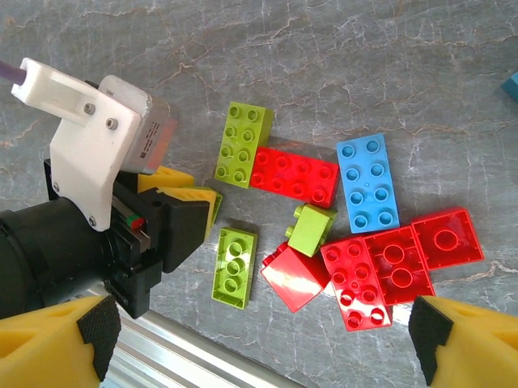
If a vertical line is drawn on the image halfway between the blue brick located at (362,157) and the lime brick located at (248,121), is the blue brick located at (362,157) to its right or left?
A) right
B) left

A) right

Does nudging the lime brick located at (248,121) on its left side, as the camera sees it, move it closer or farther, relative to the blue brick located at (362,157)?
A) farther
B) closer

B) closer

